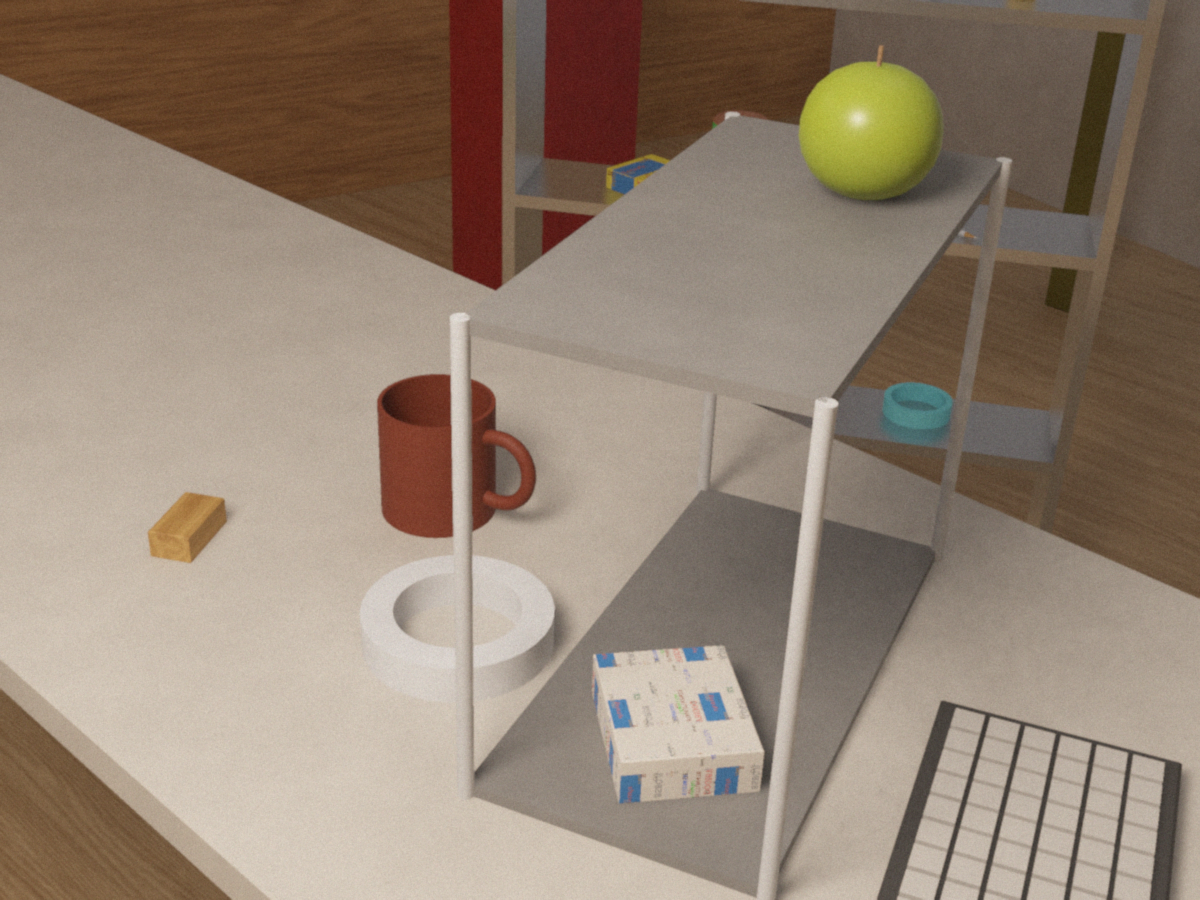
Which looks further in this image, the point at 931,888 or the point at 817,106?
the point at 817,106

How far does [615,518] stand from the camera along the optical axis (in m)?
1.035

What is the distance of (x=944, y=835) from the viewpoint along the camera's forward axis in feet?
2.484

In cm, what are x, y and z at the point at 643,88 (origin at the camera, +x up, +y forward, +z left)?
(95.7, 403.6, -11.5)

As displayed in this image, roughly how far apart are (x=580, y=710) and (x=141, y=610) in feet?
0.929

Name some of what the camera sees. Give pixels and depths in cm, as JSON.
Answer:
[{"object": "block", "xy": [187, 527], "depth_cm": 97.1}, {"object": "box", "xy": [675, 724], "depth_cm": 79.4}]

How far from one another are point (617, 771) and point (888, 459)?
1.940m

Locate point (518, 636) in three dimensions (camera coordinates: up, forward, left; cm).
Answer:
(-10.7, 87.6, 4.7)

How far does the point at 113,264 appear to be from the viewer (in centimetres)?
138.1

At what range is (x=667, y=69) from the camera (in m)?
4.052

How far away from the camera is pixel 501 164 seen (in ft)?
9.493

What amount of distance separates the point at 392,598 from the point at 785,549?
0.858 feet

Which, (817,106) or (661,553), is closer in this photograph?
(817,106)

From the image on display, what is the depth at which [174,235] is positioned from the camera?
1446 millimetres

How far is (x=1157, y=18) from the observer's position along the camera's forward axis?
5.699 feet

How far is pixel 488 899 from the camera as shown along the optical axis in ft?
2.404

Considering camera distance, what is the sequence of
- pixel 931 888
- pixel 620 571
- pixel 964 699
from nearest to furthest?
pixel 931 888 < pixel 964 699 < pixel 620 571

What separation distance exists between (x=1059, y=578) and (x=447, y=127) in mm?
2989
